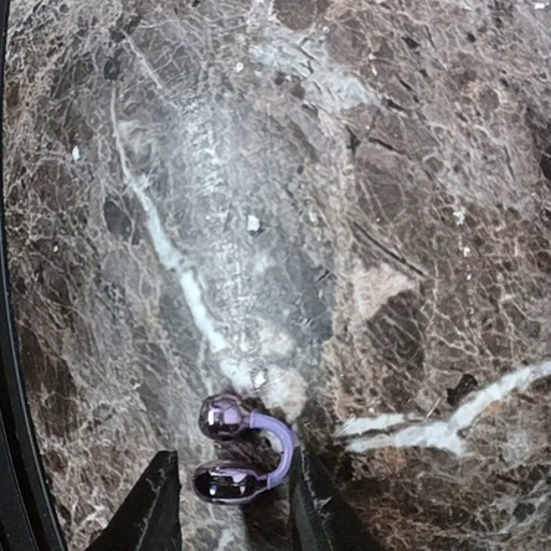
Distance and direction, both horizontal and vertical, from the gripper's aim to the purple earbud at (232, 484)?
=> Slide 0.0 in left and 0.1 in down.
